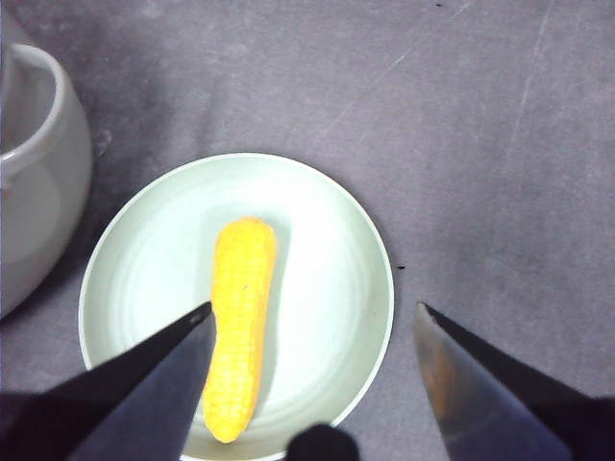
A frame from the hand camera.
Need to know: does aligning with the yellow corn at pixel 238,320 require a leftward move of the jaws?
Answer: yep
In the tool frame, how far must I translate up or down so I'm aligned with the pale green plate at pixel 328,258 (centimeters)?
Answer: down by 5.9 centimeters
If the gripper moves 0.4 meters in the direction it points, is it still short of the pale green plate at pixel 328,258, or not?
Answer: nope
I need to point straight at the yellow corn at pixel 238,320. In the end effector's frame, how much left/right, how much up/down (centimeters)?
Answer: left by 4.5 centimeters / down by 7.2 centimeters
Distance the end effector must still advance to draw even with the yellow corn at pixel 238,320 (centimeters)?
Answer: 10.7 centimeters
